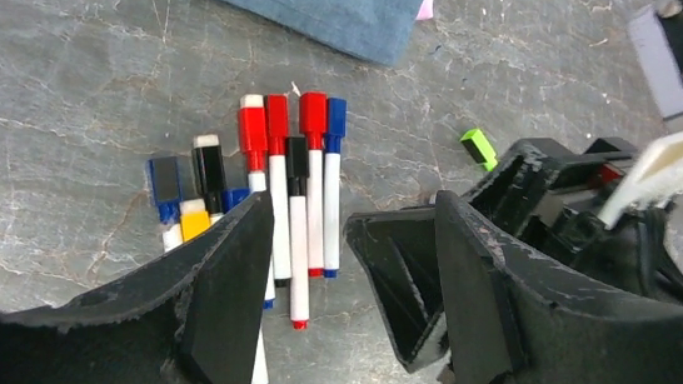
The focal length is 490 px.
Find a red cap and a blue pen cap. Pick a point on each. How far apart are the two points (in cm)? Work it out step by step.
Red cap: at (312, 103), depth ~ 28.4 cm
Blue pen cap: at (337, 106), depth ~ 29.1 cm
Gap across the image ~ 1.4 cm
Depth gap = 29.1 - 28.4 = 0.7 cm
Straight-line distance = sqrt(gap across the image**2 + depth gap**2) = sqrt(1.4**2 + 0.7**2) = 1.6 cm
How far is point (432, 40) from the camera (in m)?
0.359
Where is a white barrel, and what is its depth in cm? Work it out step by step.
Pixel: (332, 159)
Edges: (332, 153), (332, 270)
Size in the image = 270 - 153 = 117 px
Real size ~ 6.7 cm
Depth = focal length * real size / size in the image = 490 * 6.7 / 117 = 28.1 cm
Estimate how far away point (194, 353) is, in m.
0.077
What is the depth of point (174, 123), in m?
0.252
